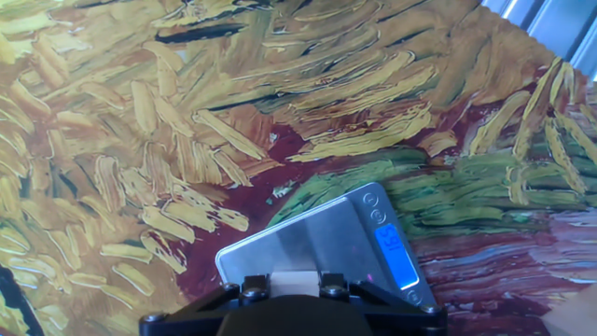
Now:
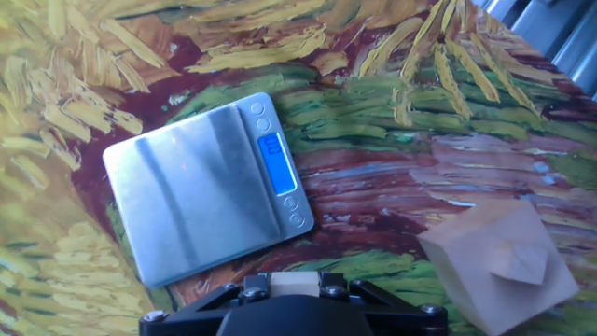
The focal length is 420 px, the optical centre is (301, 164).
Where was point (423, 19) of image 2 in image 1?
[530, 92]
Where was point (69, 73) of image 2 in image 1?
[165, 171]
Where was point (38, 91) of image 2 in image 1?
[132, 192]
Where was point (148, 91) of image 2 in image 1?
[251, 184]
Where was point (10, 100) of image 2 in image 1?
[102, 204]
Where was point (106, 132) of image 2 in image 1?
[210, 231]
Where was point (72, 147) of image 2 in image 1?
[175, 250]
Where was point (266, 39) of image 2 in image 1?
[369, 123]
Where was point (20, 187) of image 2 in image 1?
[123, 296]
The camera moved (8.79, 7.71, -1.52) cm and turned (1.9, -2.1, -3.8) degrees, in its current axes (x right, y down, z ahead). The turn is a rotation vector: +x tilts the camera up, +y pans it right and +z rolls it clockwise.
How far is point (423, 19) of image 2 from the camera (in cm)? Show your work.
Same point in image 1: (530, 92)
Lens distortion: small
With the camera's turn undone = (530, 92) rotated by (-1.9, 2.1, 3.8) degrees = (553, 121)
Parallax in x = 553 − 423 = 130 px
Pixels from centre = 553 − 301 = 252 px
Depth = (focal length × move right − pixels from centre × move ahead) ÷ parallax = (420 × 8.79 − 252 × (-1.52)) ÷ 130 = (3691.8 − (-383.04)) ÷ 130 = 4074.84 ÷ 130 = 31.3 cm
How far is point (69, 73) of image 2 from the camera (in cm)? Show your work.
Same point in image 1: (165, 171)
Lens distortion: small
With the camera's turn undone = (165, 171) rotated by (-1.9, 2.1, 3.8) degrees = (181, 176)
Parallax in x = 181 − 69 = 112 px
Pixels from centre = 181 − 301 = -120 px
Depth = (focal length × move right − pixels from centre × move ahead) ÷ parallax = (420 × 8.79 − (-120) × (-1.52)) ÷ 112 = (3691.8 − 182.4) ÷ 112 = 3509.4 ÷ 112 = 31.3 cm
